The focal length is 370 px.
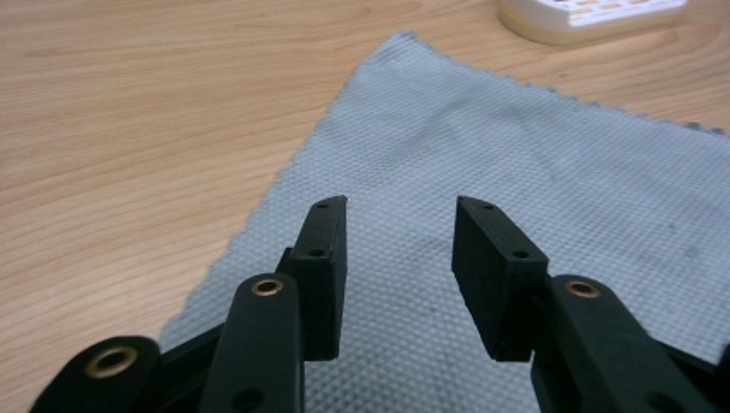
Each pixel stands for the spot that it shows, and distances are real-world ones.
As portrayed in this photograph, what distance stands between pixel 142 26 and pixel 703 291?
332mm

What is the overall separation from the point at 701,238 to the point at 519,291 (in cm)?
15.6

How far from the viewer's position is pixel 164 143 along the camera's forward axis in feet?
0.585

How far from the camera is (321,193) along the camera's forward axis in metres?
0.166

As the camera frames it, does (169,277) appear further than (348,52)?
No

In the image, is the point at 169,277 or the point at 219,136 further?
the point at 219,136

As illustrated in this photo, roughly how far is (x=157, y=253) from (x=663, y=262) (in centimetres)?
20.9

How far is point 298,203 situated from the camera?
0.531 feet

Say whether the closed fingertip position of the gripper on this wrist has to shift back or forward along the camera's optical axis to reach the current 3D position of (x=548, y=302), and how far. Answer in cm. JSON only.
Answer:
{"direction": "back", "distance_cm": 4.4}

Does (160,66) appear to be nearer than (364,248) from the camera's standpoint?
No

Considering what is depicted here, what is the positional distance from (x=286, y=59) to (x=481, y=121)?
0.122m

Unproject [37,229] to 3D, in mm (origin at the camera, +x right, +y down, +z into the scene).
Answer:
(-128, 9, 145)

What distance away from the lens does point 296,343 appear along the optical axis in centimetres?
5.5

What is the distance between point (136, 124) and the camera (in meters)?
0.185

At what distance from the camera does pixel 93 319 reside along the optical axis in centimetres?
12.6

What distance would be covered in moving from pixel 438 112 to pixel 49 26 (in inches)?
9.68

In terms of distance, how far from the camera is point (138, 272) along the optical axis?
13.8 centimetres

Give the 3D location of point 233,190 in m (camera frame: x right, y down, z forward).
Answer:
(-0.057, -0.007, 0.164)

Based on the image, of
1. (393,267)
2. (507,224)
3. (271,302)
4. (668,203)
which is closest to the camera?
(271,302)

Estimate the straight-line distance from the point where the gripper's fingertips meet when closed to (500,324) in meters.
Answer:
0.044

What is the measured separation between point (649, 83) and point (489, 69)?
10.9 centimetres

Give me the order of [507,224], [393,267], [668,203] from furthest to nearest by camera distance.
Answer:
[668,203]
[393,267]
[507,224]

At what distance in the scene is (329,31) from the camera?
25.2 centimetres

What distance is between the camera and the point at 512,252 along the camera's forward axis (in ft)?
0.244

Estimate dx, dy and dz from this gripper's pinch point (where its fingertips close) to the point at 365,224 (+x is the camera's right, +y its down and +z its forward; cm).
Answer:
(-1.0, 0.1, 4.5)

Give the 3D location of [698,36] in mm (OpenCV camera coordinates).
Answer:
(263, -133, 291)

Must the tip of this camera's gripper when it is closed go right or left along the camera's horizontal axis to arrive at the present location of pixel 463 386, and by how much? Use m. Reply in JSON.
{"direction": "right", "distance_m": 0.022}
